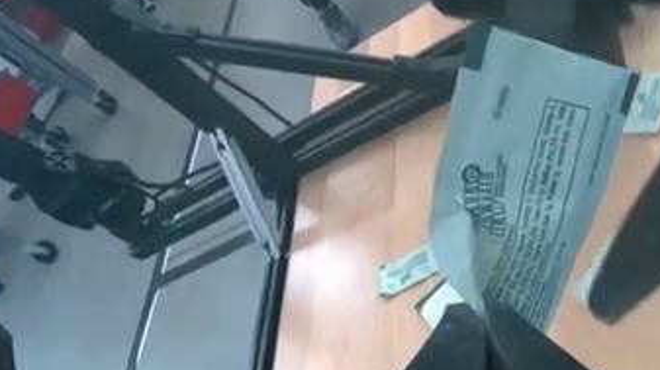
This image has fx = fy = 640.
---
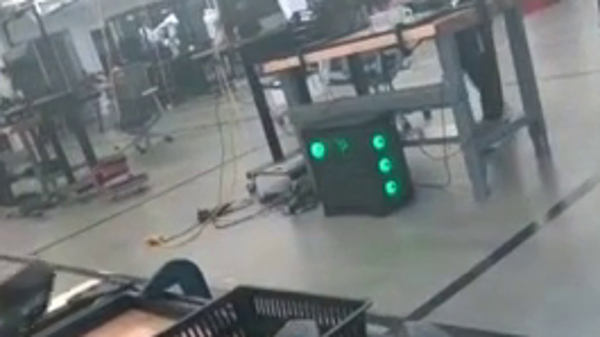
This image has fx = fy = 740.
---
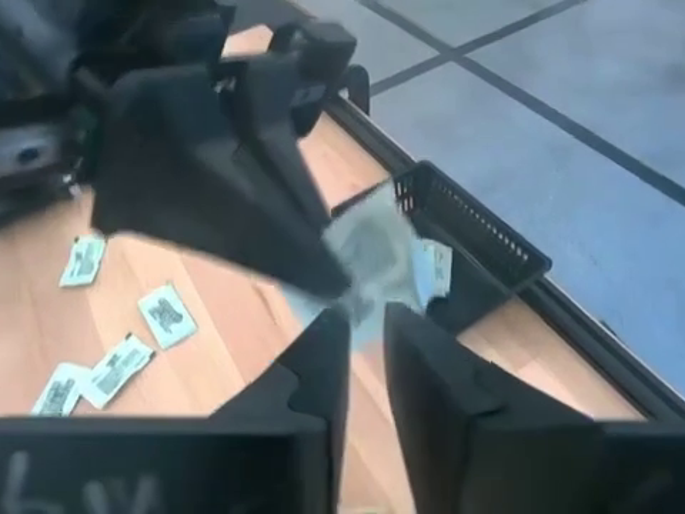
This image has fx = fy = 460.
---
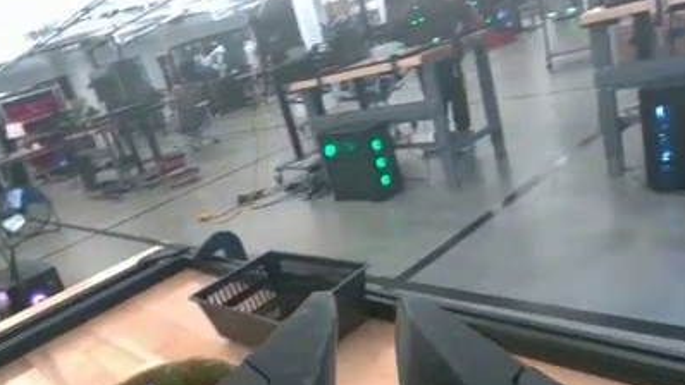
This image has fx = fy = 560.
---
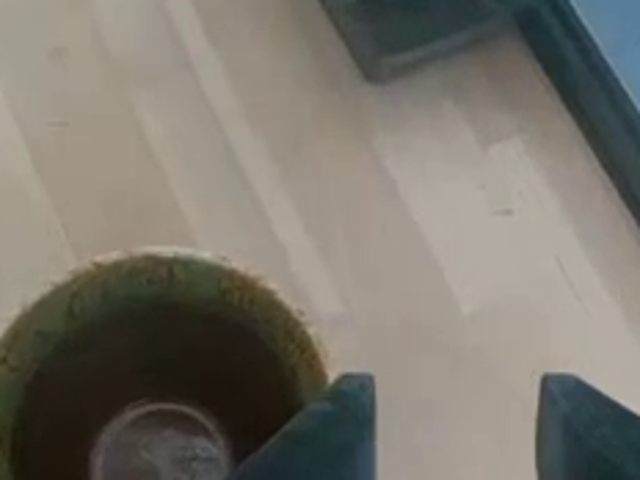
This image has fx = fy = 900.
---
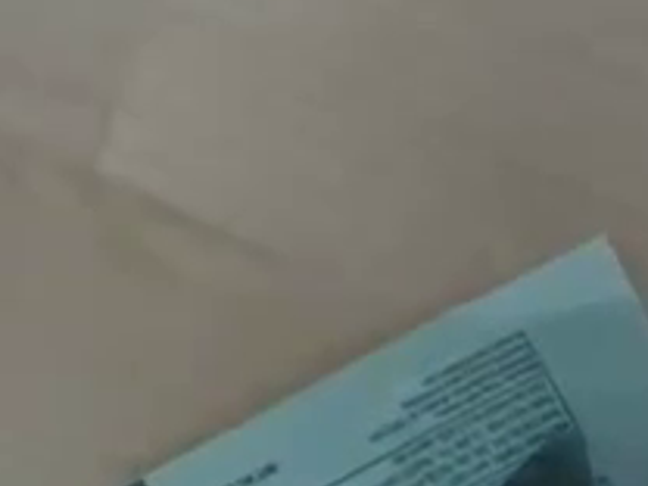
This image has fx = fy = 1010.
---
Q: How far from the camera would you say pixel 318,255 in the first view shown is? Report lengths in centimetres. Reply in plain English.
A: It's 65.1 cm away.
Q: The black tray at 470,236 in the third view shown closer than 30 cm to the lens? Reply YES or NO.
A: NO
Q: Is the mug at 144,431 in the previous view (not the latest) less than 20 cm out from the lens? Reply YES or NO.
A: NO
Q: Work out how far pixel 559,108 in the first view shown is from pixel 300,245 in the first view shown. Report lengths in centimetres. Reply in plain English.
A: ~58.1 cm
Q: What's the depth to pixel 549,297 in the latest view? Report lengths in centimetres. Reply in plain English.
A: Around 9.1 cm.
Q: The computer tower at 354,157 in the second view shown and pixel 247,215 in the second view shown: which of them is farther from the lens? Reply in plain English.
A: Pixel 247,215 in the second view shown is farther.
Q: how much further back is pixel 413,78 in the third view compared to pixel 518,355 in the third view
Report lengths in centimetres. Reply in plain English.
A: It's 179.1 cm farther away.
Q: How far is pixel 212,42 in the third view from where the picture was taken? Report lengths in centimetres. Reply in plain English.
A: Approximately 15.4 cm.
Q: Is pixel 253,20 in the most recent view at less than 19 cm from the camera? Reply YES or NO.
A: YES
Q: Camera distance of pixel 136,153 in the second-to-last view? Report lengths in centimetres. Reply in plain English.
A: 39.2 cm, roughly.
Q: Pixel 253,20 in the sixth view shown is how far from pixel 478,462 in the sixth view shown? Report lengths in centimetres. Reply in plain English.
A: ~4.6 cm
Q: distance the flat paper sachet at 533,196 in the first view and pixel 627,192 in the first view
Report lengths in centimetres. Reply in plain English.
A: roughly 37.2 cm
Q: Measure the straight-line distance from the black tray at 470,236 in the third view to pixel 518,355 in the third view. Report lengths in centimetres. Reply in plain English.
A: It's about 11.5 cm.
